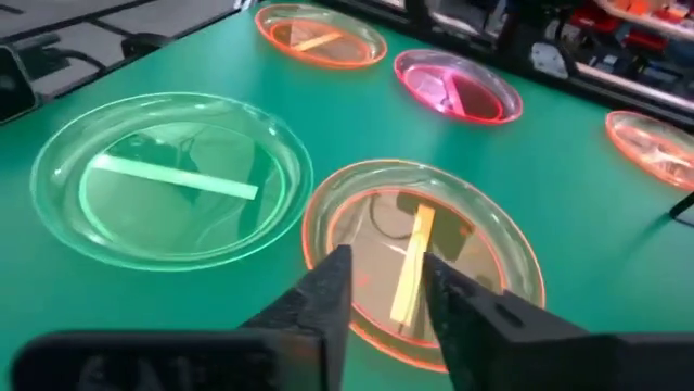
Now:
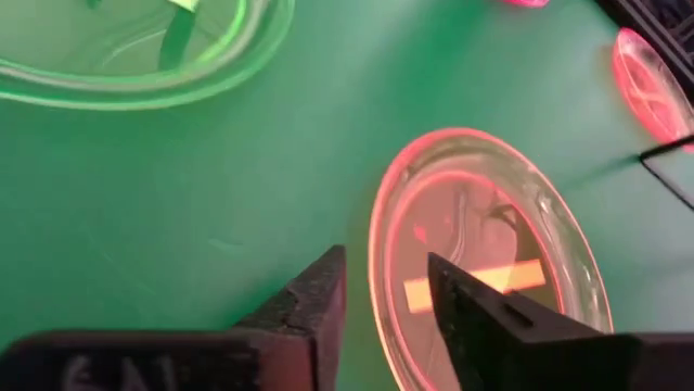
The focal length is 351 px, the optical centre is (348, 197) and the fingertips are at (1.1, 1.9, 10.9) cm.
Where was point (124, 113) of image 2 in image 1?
[216, 267]
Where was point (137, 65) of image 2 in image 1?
[222, 238]
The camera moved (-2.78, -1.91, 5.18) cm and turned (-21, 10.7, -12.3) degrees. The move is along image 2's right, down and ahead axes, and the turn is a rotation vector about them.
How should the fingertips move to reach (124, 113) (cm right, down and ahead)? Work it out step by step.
Match in image 1: (216, 267)
Lens distortion: small, but the parallax is too slight for a reliable depth
Depth: about 11.8 cm
Right of the camera = (x - centre x) * depth / focal length = (124 - 348) * 11.8 / 351 = -7.5 cm
Down from the camera = (y - centre y) * depth / focal length = (113 - 197) * 11.8 / 351 = -2.8 cm
From the fingertips = (right, down, depth) - fingertips = (-7.5, -2.8, 11.8) - (1.1, 1.9, 10.9) = (-8.6, -4.7, 0.9) cm
Between the fingers? no
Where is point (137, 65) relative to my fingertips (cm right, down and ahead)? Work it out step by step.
Match in image 1: (222, 238)
Lens distortion: small
Without the rotation = (222, 238) rotated by (21, -10.7, 12.3) degrees = (142, 65)
Shift in x = 142 - 137 = 5 px, too small to triangulate
Depth: about 12.5 cm
Right of the camera = (x - centre x) * depth / focal length = (137 - 348) * 12.5 / 351 = -7.5 cm
Down from the camera = (y - centre y) * depth / focal length = (65 - 197) * 12.5 / 351 = -4.7 cm
From the fingertips = (right, down, depth) - fingertips = (-7.5, -4.7, 12.5) - (1.1, 1.9, 10.9) = (-8.6, -6.6, 1.6) cm
Between the fingers? no
